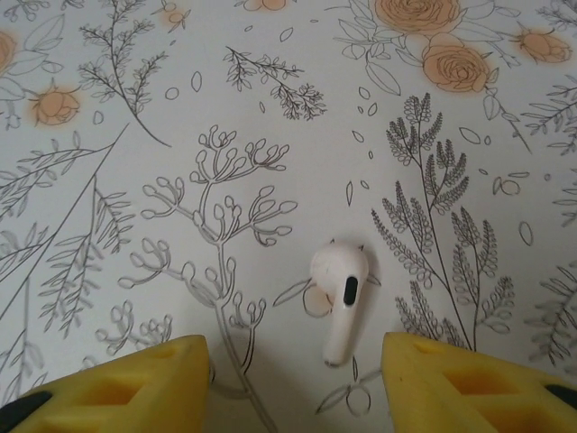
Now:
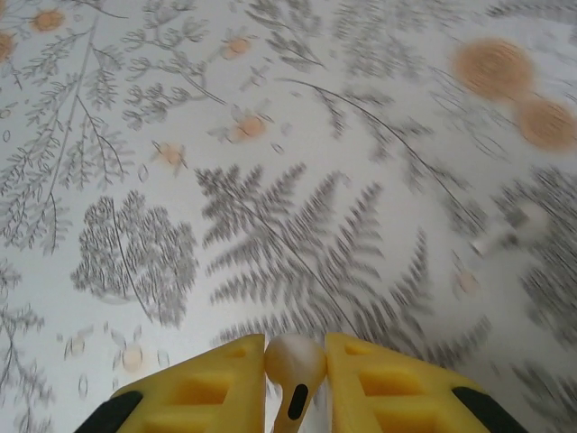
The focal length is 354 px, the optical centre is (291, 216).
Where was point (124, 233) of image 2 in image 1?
out of view
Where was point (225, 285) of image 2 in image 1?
out of view
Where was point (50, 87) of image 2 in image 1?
out of view
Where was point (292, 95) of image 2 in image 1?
out of view
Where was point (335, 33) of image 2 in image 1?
[541, 340]
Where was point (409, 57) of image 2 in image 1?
out of view
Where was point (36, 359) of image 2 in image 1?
out of view
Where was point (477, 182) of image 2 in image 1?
out of view
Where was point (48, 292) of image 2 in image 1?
out of view
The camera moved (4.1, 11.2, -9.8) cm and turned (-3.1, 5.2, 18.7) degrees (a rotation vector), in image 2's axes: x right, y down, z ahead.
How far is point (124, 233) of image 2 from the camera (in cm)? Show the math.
In image 1: out of view, so can't triangulate
Depth by eye ~ 16.8 cm
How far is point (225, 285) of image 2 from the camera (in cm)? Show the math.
In image 1: out of view, so can't triangulate
Depth by eye ~ 15.5 cm
